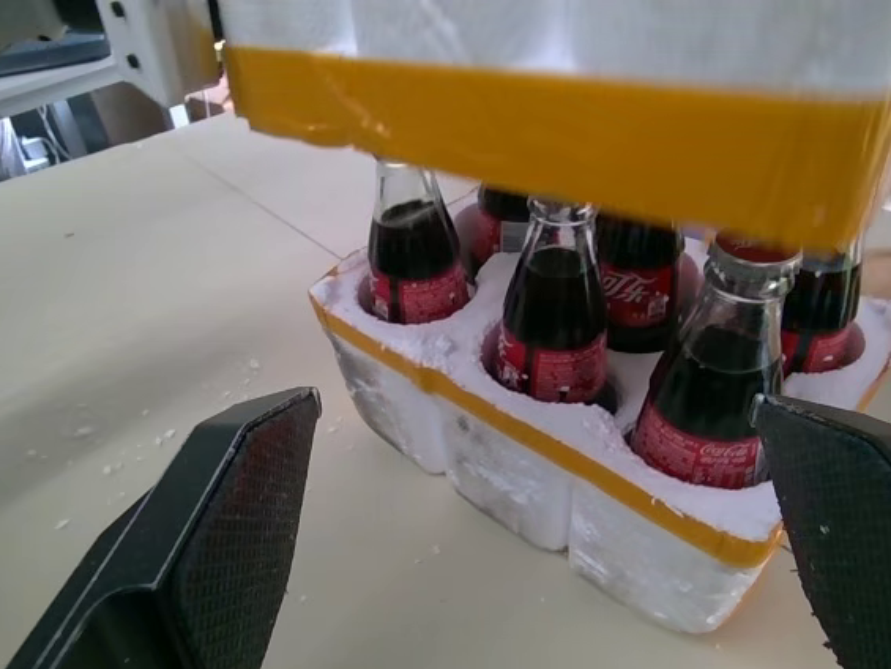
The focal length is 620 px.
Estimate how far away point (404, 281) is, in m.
0.311
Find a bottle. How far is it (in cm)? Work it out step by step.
Position in the image: (696, 434)
Opposite edges: (669, 347), (780, 378)
Apparent span = sqrt((780 - 669)**2 + (378 - 347)**2) = 115 px
Real span ~ 4.0 cm
Distance = focal length * real span / apparent span = 620 * 4.0 / 115 = 21.6 cm
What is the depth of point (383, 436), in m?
0.374
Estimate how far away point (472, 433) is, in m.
0.289
